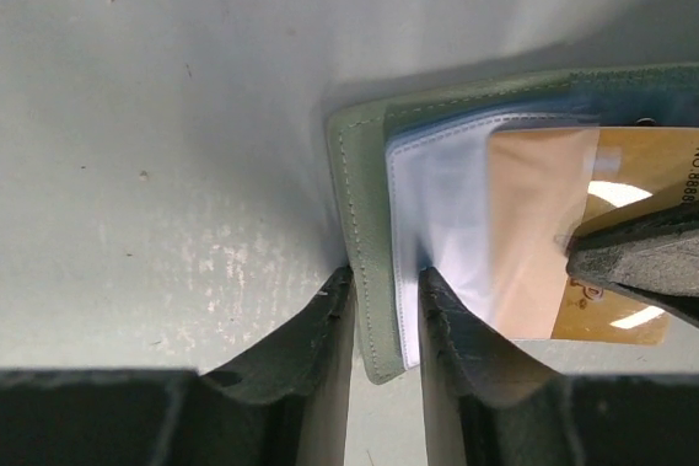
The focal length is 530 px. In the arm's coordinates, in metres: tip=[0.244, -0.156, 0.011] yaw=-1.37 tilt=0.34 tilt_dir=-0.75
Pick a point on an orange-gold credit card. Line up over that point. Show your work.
Orange-gold credit card: at (630, 176)
Spot straight below the gripper: (385, 273)
Offset right in the picture ≈ 0.061 m
Offset up in the picture ≈ 0.031 m
Picture right, in the arm's axes = (cos(yaw), sin(yaw)) = (cos(-1.37), sin(-1.37)) = (0.199, -0.980)
Picture up, in the arm's axes = (-sin(yaw), cos(yaw)) = (0.980, 0.199)
Move = offset right × picture right + offset up × picture up = 0.061 × (0.199, -0.980) + 0.031 × (0.980, 0.199) = (0.043, -0.054) m
Goal = tip + move = (0.244, -0.156) + (0.043, -0.054) = (0.287, -0.210) m
Length of the move = √(0.043² + (-0.054)²) = 0.069 m
Lined up before the move (within 0.02 m)? 0.069 ≥ 0.02, so no
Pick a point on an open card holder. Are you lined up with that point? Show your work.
Open card holder: at (360, 150)
Spot straight below the gripper: (385, 273)
Offset right in the picture ≈ -0.005 m
Offset up in the picture ≈ 0.041 m
Picture right, in the arm's axes = (cos(yaw), sin(yaw)) = (cos(-1.37), sin(-1.37)) = (0.199, -0.980)
Picture up, in the arm's axes = (-sin(yaw), cos(yaw)) = (0.980, 0.199)
Move = offset right × picture right + offset up × picture up = -0.005 × (0.199, -0.980) + 0.041 × (0.980, 0.199) = (0.039, 0.013) m
Goal = tip + move = (0.244, -0.156) + (0.039, 0.013) = (0.283, -0.143) m
Length of the move = √(0.039² + 0.013²) = 0.041 m
Lined up (within 0.02 m)? 0.041 ≥ 0.02, so no
